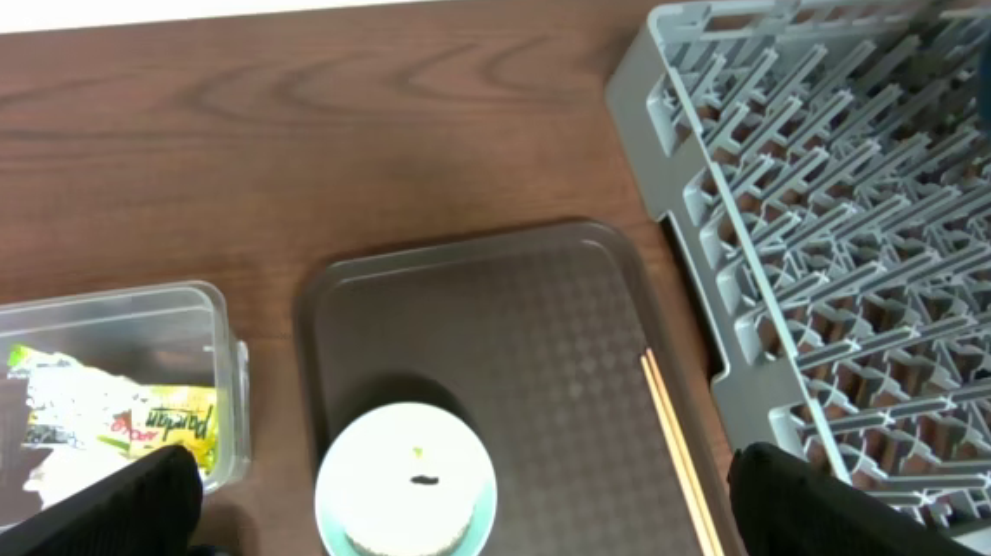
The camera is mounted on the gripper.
In a straight line, how far is the small white bowl @ (397, 425) from the fingertips? [cm]
Answer: 32.2 centimetres
